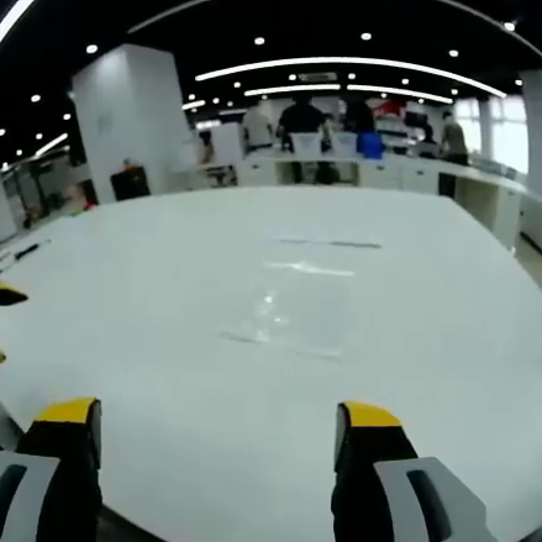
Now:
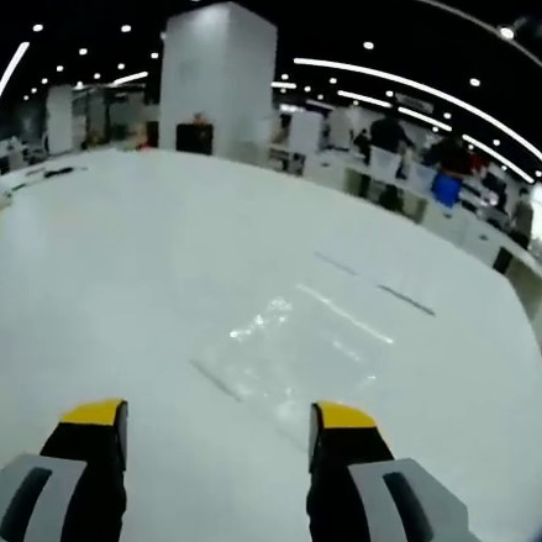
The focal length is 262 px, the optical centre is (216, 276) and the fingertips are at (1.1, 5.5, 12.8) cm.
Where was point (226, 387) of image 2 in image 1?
[249, 342]
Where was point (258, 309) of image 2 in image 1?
[245, 290]
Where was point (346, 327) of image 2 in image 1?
[320, 279]
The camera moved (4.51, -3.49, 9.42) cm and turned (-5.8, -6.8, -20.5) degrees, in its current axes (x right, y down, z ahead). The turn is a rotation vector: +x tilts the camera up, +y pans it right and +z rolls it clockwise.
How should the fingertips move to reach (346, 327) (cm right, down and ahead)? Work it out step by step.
Match in image 1: (320, 279)
Lens distortion: too large to triangulate
Depth ≈ 30.6 cm
Right of the camera ≈ 16.9 cm
Down from the camera ≈ 6.7 cm
From the fingertips = (right, down, depth) − fingertips = (16.9, 6.7, 30.6) − (1.1, 5.5, 12.8) = (15.8, 1.2, 17.8) cm
Would the fingertips close on that exact spot? no
